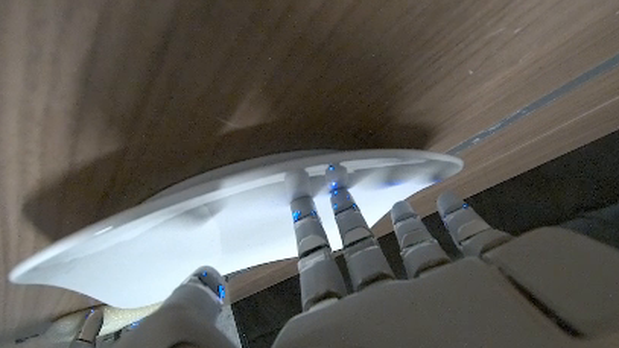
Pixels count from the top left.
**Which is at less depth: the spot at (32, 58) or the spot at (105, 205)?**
spot at (32, 58)

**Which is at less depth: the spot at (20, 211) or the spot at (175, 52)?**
spot at (175, 52)

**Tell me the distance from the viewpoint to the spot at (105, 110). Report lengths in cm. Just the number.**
10.6

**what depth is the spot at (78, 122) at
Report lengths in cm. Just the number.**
10.7

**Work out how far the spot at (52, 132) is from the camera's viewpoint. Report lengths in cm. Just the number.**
10.8

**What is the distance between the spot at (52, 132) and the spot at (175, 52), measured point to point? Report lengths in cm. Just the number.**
4.9

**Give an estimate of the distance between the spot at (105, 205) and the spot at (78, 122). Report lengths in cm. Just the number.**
6.9

